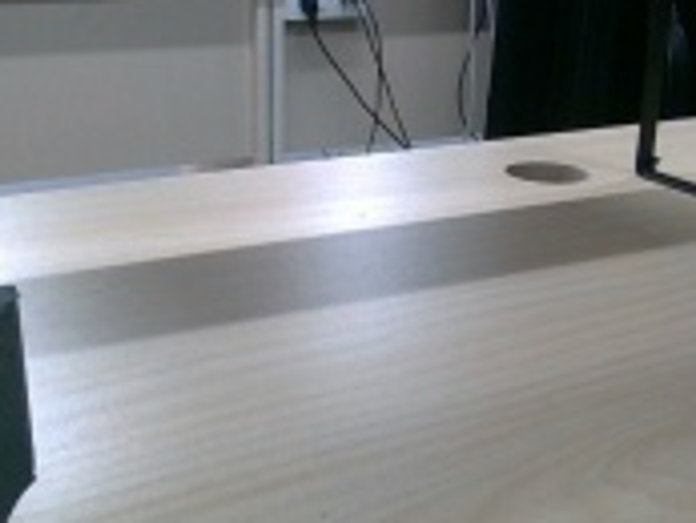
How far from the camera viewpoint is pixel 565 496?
0.619ft

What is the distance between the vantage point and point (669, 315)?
281 mm

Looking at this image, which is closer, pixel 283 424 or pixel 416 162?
pixel 283 424

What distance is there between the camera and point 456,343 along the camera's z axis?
0.257 metres

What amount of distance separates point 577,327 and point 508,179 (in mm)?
174

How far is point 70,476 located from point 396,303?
12.6 centimetres

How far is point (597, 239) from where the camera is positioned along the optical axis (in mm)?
349

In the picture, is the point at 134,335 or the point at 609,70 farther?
the point at 609,70

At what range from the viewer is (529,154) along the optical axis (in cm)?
47.6

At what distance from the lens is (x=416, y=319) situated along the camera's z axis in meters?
0.273

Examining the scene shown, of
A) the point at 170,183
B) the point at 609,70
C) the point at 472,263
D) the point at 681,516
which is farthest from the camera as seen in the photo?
the point at 609,70

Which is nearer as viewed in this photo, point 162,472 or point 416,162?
point 162,472

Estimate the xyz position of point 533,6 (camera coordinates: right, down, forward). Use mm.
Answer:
(289, -400, 1388)

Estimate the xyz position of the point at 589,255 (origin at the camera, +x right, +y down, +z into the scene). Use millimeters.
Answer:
(90, -2, 332)

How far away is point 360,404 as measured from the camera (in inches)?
8.75

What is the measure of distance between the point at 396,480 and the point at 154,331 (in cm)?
10.0

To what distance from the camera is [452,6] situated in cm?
162.0

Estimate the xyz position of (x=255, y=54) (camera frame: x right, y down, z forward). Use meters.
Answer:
(-0.157, -0.347, 1.465)

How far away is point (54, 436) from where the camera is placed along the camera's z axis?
8.01 inches

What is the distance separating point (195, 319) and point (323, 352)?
0.148 ft

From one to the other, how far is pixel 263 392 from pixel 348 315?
0.054 metres

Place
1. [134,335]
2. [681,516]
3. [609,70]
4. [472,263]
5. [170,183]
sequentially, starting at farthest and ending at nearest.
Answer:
[609,70]
[170,183]
[472,263]
[134,335]
[681,516]

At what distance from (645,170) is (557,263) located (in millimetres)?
145
